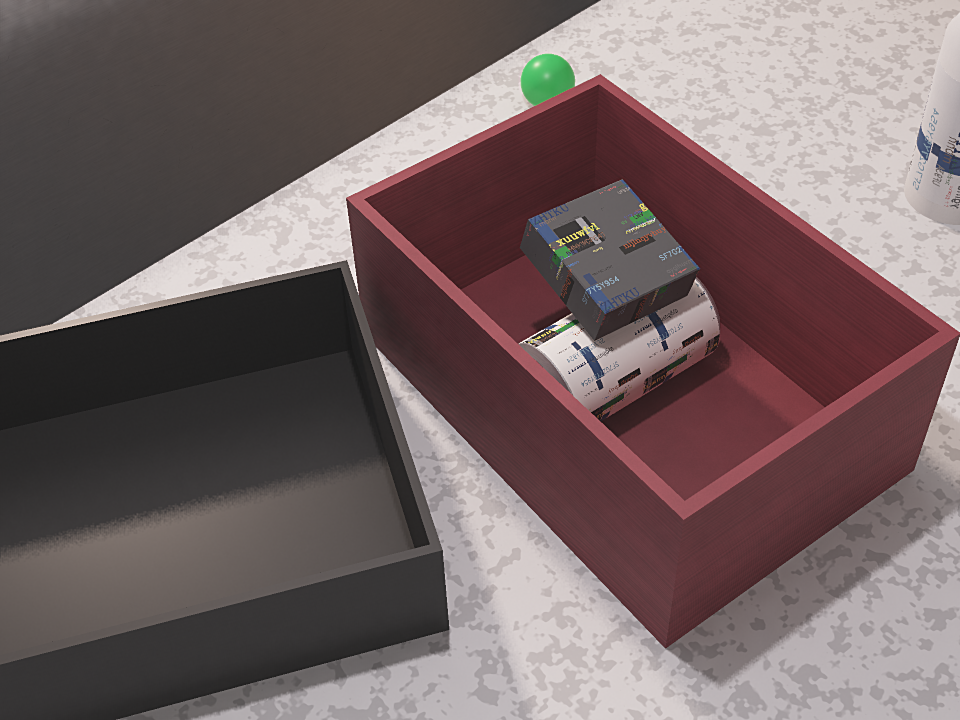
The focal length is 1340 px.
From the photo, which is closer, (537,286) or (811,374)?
(811,374)

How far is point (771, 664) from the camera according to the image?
2.376 ft

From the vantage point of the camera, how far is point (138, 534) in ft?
2.593

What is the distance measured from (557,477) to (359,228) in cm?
19.9

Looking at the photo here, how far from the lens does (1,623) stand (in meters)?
0.752

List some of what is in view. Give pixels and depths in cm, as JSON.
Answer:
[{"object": "box", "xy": [608, 258], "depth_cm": 79.0}]

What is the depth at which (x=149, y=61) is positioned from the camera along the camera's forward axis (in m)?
1.145

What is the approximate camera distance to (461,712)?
2.331ft

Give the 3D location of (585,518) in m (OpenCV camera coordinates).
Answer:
(0.058, 0.087, 0.739)

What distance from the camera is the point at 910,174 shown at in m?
0.963

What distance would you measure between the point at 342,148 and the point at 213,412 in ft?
1.911

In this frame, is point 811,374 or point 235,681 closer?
point 235,681

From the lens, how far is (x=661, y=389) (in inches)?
33.65

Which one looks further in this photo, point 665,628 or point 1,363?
point 1,363

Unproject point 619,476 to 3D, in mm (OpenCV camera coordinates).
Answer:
(71, 59, 680)

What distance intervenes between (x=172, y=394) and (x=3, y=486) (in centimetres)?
11.7

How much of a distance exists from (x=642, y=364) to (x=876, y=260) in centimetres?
23.1

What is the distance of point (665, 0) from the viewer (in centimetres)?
115.7
